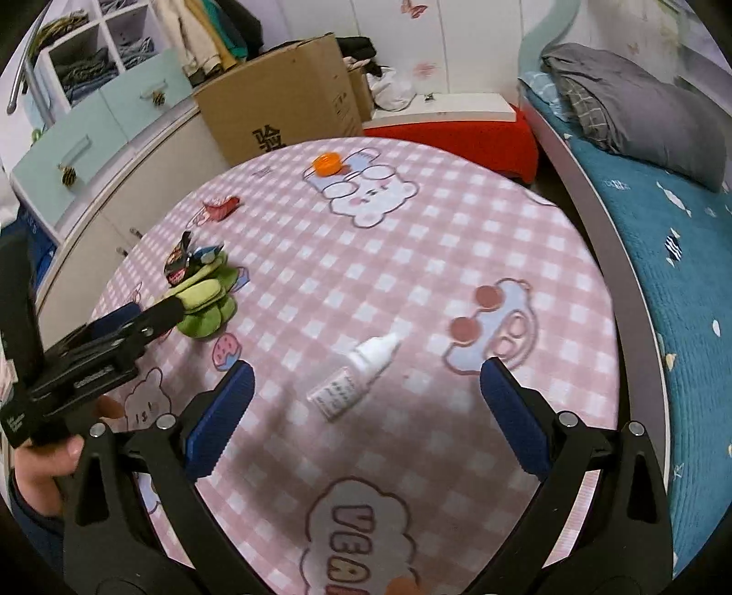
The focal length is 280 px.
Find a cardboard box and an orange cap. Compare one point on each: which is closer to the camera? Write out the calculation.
Cardboard box: pixel (359, 85), depth ≈ 98.0 cm
Orange cap: pixel (329, 164), depth ≈ 27.0 cm
Comparison: 27.0 < 98.0
Answer: orange cap
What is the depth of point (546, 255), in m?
0.16
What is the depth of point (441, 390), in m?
0.13
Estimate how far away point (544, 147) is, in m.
0.93
